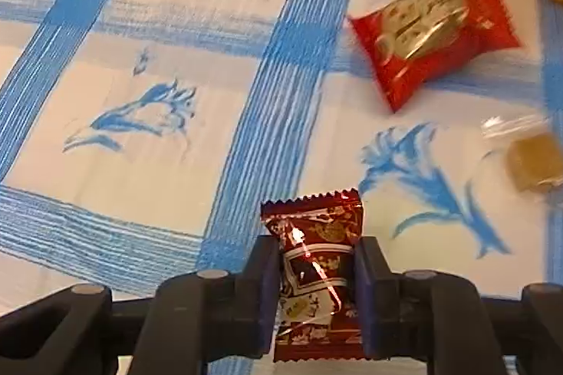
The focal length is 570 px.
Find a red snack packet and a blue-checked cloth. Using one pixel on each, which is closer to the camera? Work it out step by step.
Red snack packet: at (450, 20), depth ~ 21.4 cm
Blue-checked cloth: at (88, 44), depth ~ 25.1 cm
Comparison: 21.4 < 25.1
Closer: red snack packet
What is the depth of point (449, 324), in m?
0.083
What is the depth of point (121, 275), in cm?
18.8
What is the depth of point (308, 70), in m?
0.242
